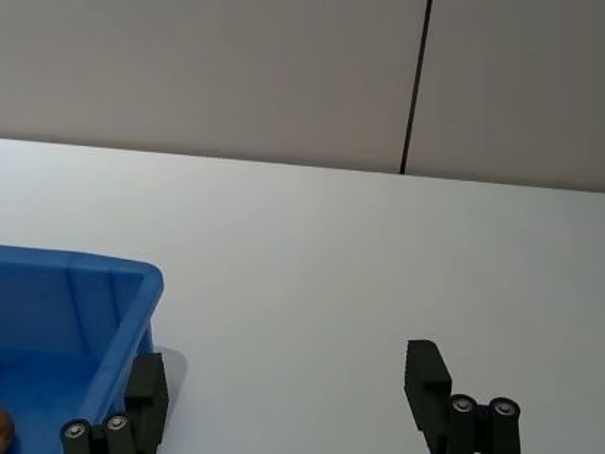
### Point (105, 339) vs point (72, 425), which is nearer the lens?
point (72, 425)

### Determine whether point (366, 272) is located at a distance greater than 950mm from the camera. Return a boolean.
false

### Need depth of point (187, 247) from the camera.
429mm

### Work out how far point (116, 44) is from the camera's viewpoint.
491mm

